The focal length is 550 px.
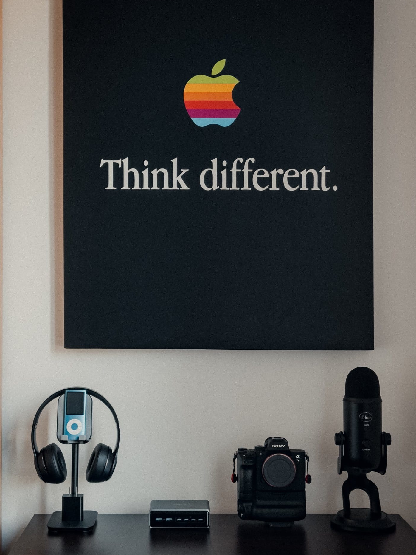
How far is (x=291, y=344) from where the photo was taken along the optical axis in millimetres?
1553

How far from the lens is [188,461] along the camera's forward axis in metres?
1.58

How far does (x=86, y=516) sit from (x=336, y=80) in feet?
4.55

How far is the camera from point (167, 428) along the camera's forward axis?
159 cm

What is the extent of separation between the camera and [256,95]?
5.13 feet

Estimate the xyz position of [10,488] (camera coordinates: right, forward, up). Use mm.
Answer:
(-562, 1576, -599)

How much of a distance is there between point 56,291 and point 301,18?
1.05m

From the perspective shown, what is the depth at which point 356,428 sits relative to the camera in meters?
1.41

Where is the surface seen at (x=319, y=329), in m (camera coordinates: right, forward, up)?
(0.32, 1.56, -0.15)

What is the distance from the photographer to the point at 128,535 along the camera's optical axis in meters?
1.39

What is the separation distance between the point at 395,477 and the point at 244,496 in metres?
0.47

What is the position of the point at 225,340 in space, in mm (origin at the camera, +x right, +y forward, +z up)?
(48, 1555, -179)

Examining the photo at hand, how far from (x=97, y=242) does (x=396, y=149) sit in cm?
91

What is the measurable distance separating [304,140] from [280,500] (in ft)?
3.22

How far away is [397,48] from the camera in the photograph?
1584mm

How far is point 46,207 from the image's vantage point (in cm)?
160

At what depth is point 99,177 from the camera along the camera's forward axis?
1572 millimetres

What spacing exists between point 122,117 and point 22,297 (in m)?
0.59
